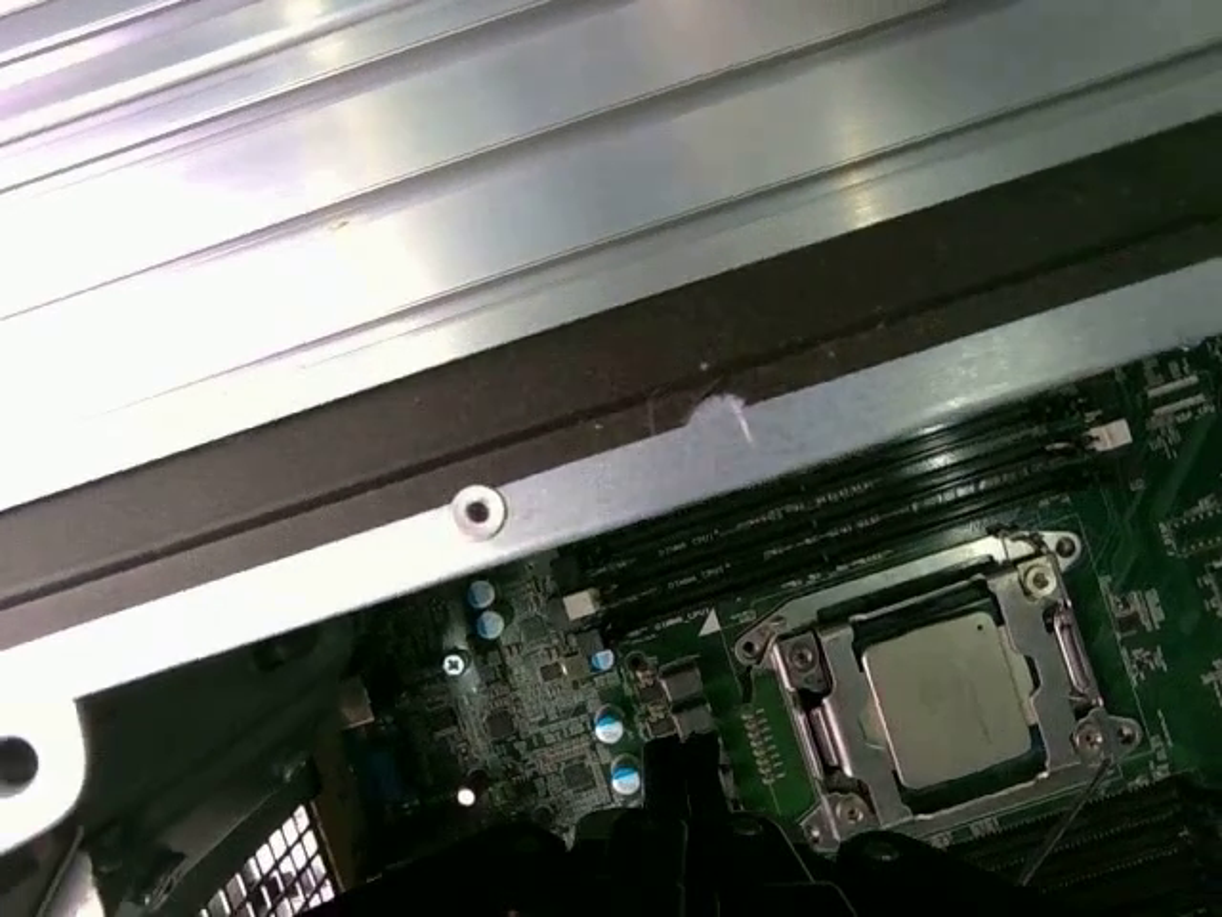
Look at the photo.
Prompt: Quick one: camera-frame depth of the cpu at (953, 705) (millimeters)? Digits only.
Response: 207

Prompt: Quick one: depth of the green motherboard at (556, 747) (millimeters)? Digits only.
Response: 217

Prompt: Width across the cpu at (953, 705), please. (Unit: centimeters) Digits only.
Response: 3.8

